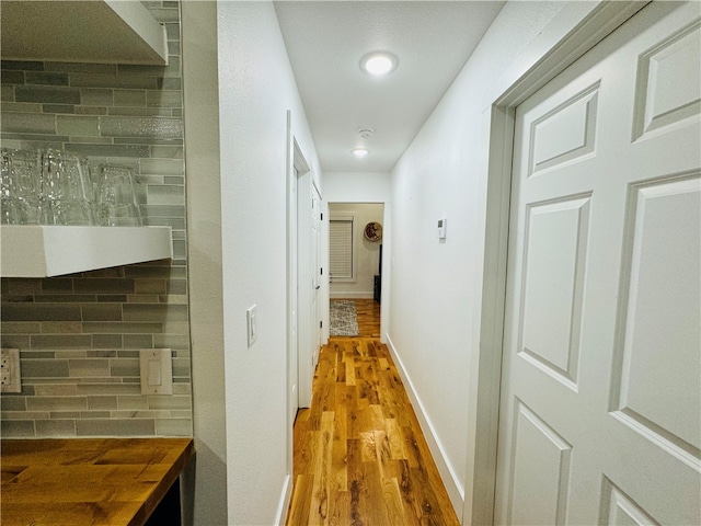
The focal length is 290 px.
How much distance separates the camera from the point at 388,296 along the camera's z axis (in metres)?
3.90

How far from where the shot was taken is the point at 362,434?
216 cm

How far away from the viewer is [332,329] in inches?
187

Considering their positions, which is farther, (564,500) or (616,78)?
(564,500)

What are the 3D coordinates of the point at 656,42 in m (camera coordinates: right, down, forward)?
(0.71, -0.51, 0.67)

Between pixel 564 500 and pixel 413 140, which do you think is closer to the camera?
pixel 564 500

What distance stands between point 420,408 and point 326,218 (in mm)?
2484

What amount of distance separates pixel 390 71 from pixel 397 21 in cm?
36

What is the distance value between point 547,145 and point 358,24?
91 cm

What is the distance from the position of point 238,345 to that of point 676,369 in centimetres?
105

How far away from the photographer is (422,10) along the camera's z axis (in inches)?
44.9

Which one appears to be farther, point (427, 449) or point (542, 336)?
point (427, 449)

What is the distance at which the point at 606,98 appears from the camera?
79 centimetres

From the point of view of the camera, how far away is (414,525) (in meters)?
1.47

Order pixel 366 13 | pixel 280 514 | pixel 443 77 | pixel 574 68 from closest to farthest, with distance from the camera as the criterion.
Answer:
pixel 574 68
pixel 366 13
pixel 280 514
pixel 443 77

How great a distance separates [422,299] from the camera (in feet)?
7.63

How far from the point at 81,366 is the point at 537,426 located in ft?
4.71

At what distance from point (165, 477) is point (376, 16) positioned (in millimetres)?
1644

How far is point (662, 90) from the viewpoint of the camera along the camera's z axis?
0.66 metres

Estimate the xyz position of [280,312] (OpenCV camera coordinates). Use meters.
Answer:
(-0.34, 0.24, 1.41)

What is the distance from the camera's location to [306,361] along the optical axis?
2.51m

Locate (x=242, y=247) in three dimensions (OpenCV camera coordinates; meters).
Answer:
(-0.32, -0.05, 0.87)

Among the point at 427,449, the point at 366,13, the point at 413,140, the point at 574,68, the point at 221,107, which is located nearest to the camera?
the point at 221,107
